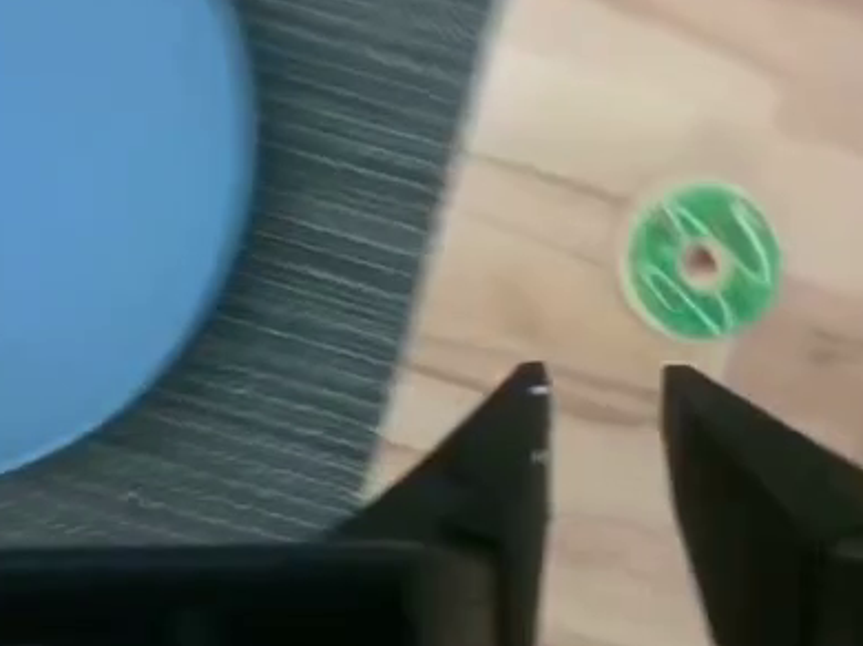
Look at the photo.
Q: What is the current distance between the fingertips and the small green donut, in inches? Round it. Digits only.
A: 5
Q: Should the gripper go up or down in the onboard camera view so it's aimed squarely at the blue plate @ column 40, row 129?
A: up
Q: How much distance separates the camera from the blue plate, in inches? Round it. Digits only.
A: 8
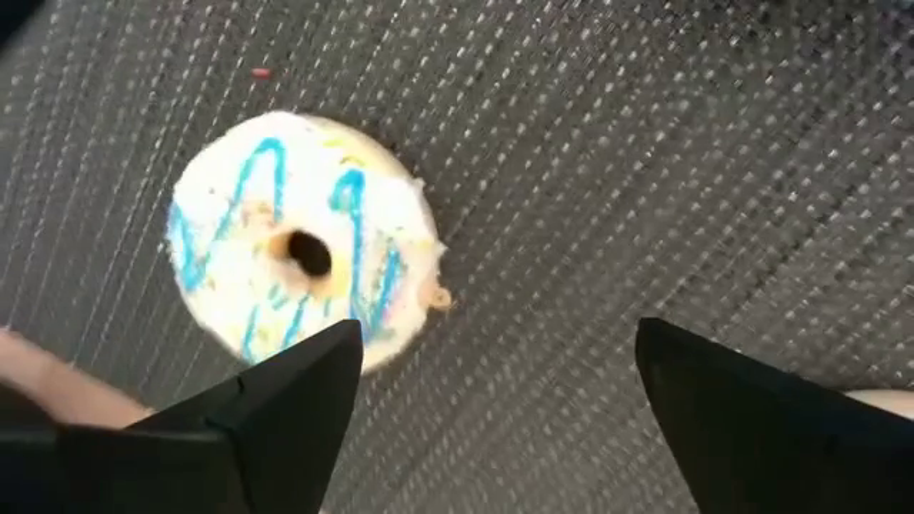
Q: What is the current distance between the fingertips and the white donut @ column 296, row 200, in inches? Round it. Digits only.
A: 3
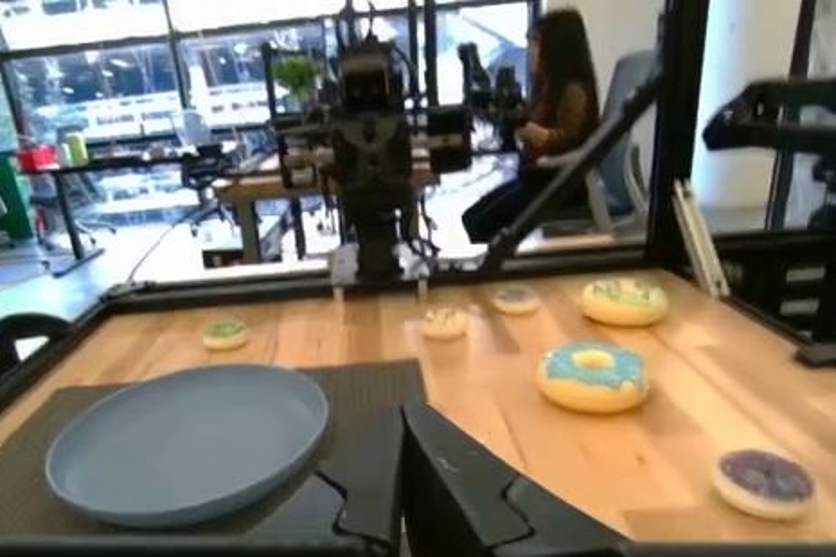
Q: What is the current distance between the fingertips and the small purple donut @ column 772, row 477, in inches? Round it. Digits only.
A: 13
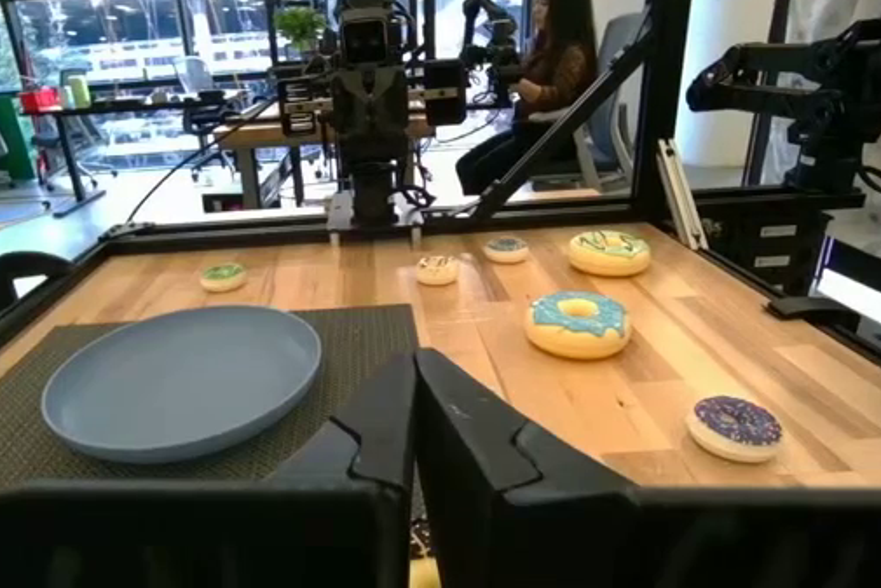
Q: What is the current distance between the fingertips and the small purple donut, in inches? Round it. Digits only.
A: 13
